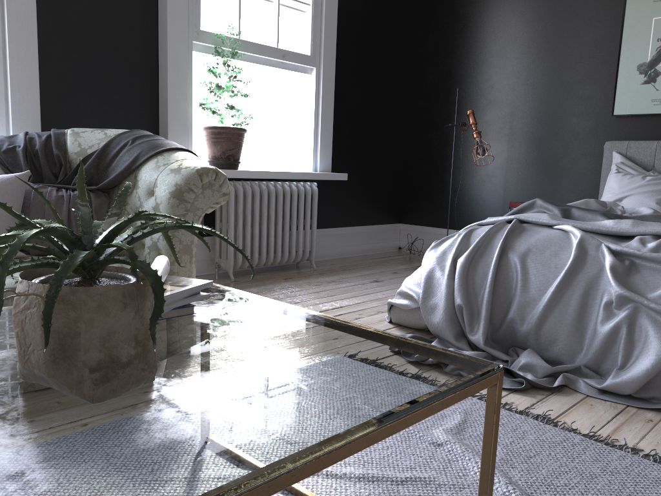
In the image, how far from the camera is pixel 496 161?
6032 millimetres

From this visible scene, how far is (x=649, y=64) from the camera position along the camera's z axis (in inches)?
194

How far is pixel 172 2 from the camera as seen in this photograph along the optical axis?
4.30 m

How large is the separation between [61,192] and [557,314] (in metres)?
2.66

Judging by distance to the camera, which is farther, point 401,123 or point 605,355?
point 401,123

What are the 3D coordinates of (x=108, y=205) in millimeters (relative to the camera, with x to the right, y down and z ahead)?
(-1252, -303, 3232)

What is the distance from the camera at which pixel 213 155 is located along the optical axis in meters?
4.68

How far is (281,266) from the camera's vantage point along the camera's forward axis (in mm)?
5539

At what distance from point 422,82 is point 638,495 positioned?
5.56 meters

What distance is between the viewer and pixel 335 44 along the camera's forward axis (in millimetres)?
5582

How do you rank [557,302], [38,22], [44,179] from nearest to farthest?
[557,302] → [44,179] → [38,22]

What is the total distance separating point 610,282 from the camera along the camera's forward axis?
2.65 meters

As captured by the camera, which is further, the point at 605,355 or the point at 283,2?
the point at 283,2

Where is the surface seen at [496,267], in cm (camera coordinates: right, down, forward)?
(88, 4, 304)

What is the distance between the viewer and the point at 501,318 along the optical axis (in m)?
3.00

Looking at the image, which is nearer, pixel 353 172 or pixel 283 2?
pixel 283 2

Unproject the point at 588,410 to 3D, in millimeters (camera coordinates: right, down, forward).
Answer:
(1079, 631, 2394)

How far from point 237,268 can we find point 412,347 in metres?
3.68

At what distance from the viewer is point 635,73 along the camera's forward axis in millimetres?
5005

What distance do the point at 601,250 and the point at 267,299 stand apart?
1905 mm

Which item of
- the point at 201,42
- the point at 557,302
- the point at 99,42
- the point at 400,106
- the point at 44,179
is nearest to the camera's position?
the point at 557,302

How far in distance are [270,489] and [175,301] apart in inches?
30.3

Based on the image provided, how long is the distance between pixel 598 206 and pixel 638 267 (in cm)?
131
